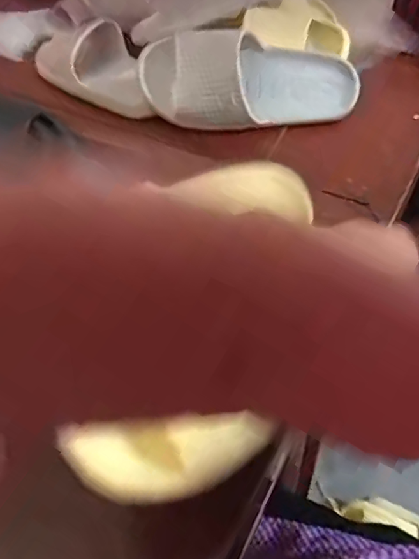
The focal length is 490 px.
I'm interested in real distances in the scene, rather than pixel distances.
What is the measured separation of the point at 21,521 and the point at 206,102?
1.563 feet

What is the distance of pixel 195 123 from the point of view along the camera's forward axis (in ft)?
1.91

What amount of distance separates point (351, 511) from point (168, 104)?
0.92 metres

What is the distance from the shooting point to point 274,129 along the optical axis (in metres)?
0.60

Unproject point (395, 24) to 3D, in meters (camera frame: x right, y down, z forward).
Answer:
(0.304, -0.416, 0.755)

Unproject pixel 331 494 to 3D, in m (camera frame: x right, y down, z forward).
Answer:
(0.274, 0.472, 1.140)

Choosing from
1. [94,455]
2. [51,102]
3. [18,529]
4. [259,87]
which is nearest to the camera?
[94,455]

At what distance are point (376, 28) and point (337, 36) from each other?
9.12 inches

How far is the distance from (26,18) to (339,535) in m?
0.86

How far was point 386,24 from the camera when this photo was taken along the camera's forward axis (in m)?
0.76

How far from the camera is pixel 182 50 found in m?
0.55

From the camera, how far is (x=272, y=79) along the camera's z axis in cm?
58.7

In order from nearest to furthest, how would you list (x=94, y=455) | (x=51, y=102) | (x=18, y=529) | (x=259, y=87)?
(x=94, y=455) → (x=18, y=529) → (x=259, y=87) → (x=51, y=102)

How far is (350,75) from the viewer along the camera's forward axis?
57.8 cm

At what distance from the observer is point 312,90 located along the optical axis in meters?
0.59

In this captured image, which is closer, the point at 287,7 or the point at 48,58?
the point at 287,7

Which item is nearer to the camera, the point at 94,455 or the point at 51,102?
the point at 94,455

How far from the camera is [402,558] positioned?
0.50m

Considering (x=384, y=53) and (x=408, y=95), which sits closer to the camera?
(x=408, y=95)

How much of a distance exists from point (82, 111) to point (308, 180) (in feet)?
1.03

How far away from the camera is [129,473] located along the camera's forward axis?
307 mm

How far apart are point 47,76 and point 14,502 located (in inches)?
21.46

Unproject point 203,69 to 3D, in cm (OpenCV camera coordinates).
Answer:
(-0.7, -24.1, 54.7)
